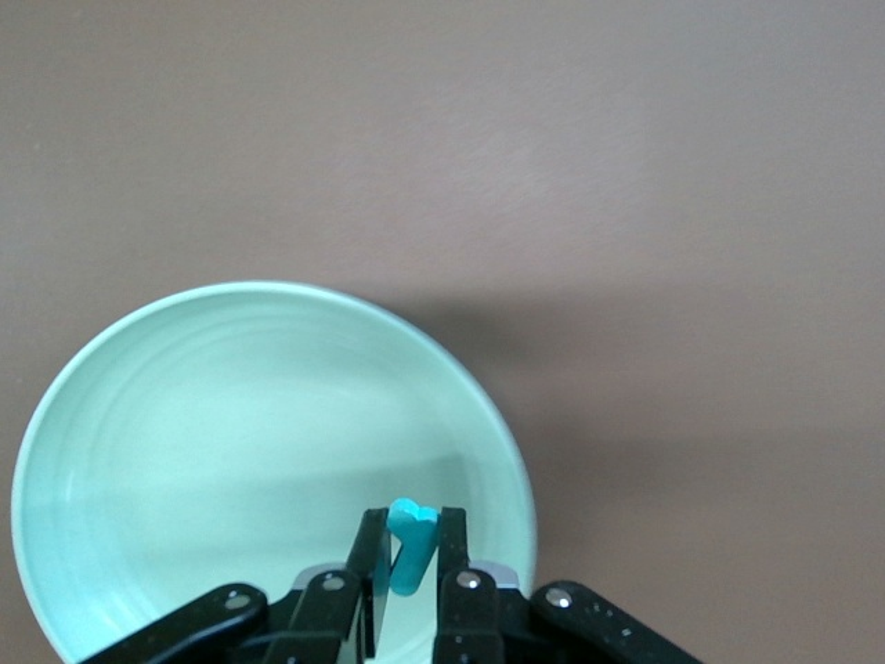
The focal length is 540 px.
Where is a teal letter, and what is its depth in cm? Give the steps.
Position in the image: (412, 544)
Opposite edges: (412, 501), (412, 594)
Size in the image = 594 - 501 = 93 px
Physical size ≈ 2.9 cm
Distance from the camera = focal length · physical size / size in the image = 540 · 2.9 / 93 = 16.8 cm
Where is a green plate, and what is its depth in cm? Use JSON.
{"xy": [166, 457], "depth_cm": 22.1}
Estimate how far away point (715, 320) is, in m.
0.214
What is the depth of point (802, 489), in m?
0.223
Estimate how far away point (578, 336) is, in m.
0.216
